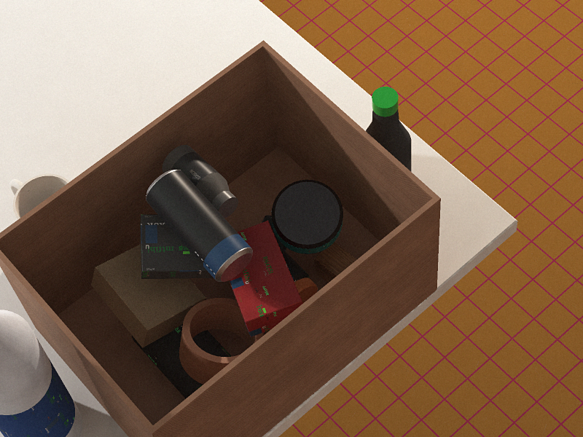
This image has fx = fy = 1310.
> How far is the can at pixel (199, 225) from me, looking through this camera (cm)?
Approximately 144 centimeters.
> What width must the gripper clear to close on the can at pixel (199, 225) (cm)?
Approximately 5 centimeters.
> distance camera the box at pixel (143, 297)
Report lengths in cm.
Approximately 150 centimeters.
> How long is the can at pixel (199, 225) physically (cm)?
Approximately 14 centimeters.
